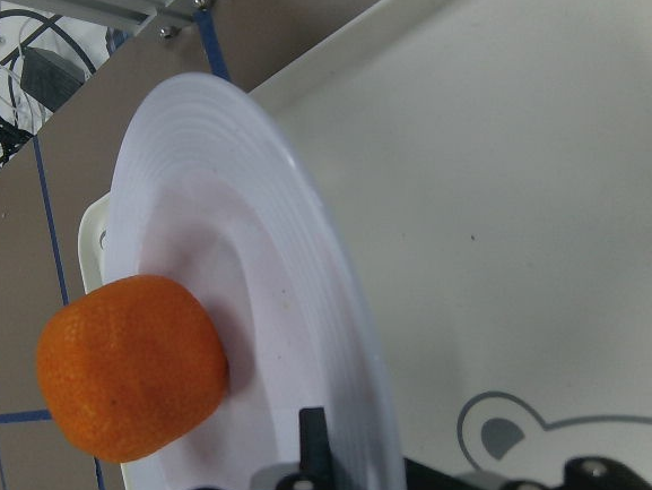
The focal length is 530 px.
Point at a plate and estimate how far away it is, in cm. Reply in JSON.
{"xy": [218, 212], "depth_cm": 20.6}
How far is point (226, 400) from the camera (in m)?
0.241
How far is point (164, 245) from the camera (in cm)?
24.4
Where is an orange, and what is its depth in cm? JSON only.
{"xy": [133, 364], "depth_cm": 21.3}
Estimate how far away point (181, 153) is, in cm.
19.9
